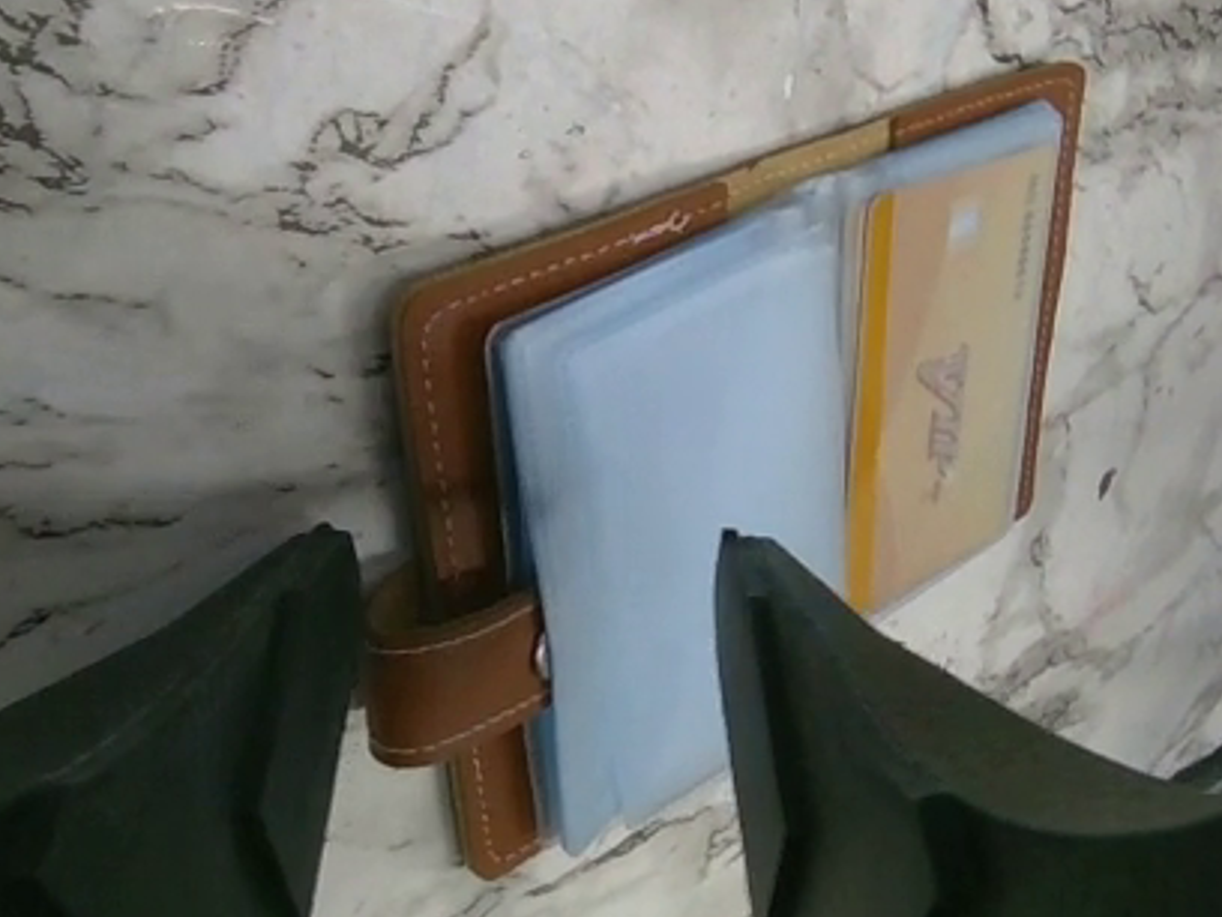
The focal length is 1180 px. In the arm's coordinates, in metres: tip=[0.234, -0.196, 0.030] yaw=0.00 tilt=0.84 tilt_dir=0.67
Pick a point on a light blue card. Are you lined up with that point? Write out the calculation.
Light blue card: pixel (663, 486)
Going straight down, the gripper lands at: (471, 525)
Error right in the picture ≈ 0.028 m
Error up in the picture ≈ 0.000 m
Picture right, in the arm's axes = (cos(yaw), sin(yaw)) = (cos(0.00), sin(0.00)) = (1.000, 0.000)
Picture up, in the arm's axes = (-sin(yaw), cos(yaw)) = (0.000, 1.000)
Move = error right * picture right + error up * picture up = 0.028 * (1.000, 0.000) + 0.000 * (0.000, 1.000) = (0.028, 0.000) m
Goal = tip + move = (0.234, -0.196) + (0.028, 0.000) = (0.262, -0.196) m
Distance to move = sqrt(0.028^2 + 0.000^2) = 0.028 m
Lined up (within 0.02 m)? 0.028 >= 0.02, so no
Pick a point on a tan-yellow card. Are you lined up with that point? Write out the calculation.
Tan-yellow card: pixel (950, 382)
Going straight down, the gripper lands at: (471, 525)
Error right in the picture ≈ 0.109 m
Error up in the picture ≈ -0.006 m (measured parallel to the ground, though from here the point appears above the landing spot)
Picture right, in the arm's axes = (cos(yaw), sin(yaw)) = (cos(0.00), sin(0.00)) = (1.000, 0.000)
Picture up, in the arm's axes = (-sin(yaw), cos(yaw)) = (0.000, 1.000)
Move = error right * picture right + error up * picture up = 0.109 * (1.000, 0.000) + (-0.006) * (0.000, 1.000) = (0.109, -0.006) m
Goal = tip + move = (0.234, -0.196) + (0.109, -0.006) = (0.343, -0.202) m
Distance to move = sqrt(0.109^2 + (-0.006)^2) = 0.109 m
Lined up (within 0.02 m)? 0.109 >= 0.02, so no
